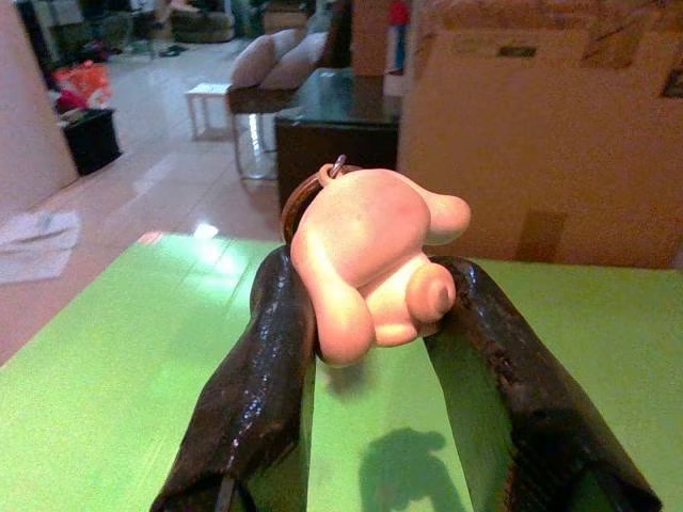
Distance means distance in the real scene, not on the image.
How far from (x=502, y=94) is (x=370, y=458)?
1.124 feet

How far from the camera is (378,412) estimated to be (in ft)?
1.002

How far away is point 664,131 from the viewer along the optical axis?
16.34 inches

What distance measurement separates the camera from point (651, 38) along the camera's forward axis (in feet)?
1.231

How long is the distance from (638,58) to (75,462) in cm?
54.2

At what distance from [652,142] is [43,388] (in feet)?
1.888

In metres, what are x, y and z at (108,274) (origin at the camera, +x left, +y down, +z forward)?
(0.238, 0.023, 0.439)

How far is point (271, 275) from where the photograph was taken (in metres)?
0.084

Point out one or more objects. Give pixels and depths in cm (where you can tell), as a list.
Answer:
- pale pink pig-shaped key charm (368, 261): 8.1 cm
- metal ring (333, 170)

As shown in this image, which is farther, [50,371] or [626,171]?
[626,171]

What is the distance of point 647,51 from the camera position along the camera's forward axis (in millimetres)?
381

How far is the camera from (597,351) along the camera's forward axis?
36.5cm

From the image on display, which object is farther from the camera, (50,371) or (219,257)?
(219,257)

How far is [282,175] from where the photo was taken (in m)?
0.912

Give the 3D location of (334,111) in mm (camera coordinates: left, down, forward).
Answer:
(15, -294, 904)

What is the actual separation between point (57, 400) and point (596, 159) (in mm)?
521

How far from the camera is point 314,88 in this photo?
104.4 cm

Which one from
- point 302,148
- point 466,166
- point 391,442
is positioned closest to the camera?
point 391,442
